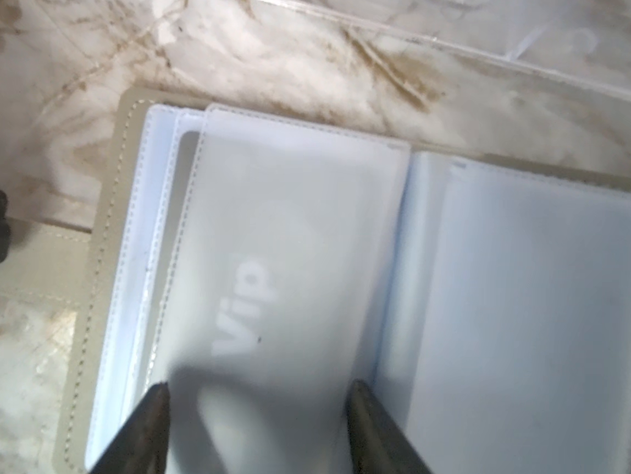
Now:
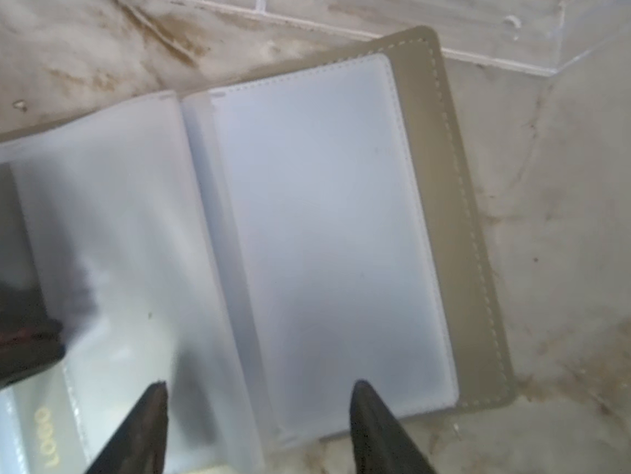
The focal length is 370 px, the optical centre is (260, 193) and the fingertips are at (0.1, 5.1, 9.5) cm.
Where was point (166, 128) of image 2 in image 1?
[383, 175]
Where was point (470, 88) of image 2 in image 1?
out of view
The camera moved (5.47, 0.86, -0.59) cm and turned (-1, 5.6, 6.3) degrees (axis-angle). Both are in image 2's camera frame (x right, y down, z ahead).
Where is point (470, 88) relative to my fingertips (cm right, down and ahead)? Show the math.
Match in image 1: out of view, so can't triangulate
Depth by eye: about 11.8 cm
Right of the camera: about 6.7 cm
Down from the camera: about -3.1 cm
Offset = (right, down, depth) - fingertips = (6.7, -3.1, 11.8) - (0.1, 5.1, 9.5) = (6.6, -8.2, 2.3) cm
Between the fingers? no
